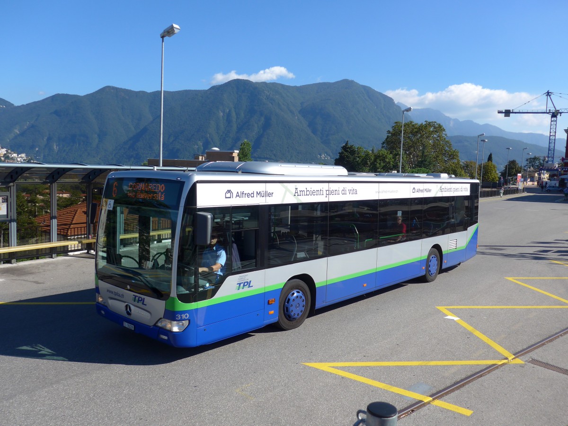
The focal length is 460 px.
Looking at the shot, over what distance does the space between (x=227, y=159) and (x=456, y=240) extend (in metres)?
69.3

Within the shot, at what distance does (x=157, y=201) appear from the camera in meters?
6.54

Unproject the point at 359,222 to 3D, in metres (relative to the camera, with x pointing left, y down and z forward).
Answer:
(-1.52, 0.19, 9.29)

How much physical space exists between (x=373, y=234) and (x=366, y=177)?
1210mm

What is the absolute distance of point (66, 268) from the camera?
1300 cm

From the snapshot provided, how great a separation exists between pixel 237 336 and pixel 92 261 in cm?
806

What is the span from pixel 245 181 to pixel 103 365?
3.30 meters

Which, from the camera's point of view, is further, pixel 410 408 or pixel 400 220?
pixel 400 220

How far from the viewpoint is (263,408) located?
526cm

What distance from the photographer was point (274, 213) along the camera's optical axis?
24.5ft

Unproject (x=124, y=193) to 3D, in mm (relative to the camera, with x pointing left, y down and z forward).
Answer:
(2471, -304, 7094)

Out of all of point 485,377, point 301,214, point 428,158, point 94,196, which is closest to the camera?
point 485,377

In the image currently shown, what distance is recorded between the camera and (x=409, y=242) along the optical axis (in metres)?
10.9

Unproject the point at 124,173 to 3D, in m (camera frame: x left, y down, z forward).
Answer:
(2.52, -0.63, 7.27)

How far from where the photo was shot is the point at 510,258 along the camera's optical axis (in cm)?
1645

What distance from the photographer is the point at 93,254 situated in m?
15.0

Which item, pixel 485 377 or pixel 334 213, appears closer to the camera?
pixel 485 377

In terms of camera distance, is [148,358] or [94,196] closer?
[148,358]

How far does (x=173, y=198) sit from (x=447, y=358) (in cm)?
472

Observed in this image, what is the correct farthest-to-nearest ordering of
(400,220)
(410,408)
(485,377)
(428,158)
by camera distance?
(428,158) > (400,220) > (485,377) > (410,408)

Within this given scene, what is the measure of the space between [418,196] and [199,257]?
6.73 metres

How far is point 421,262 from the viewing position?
11.4 metres

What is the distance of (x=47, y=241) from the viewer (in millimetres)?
13898
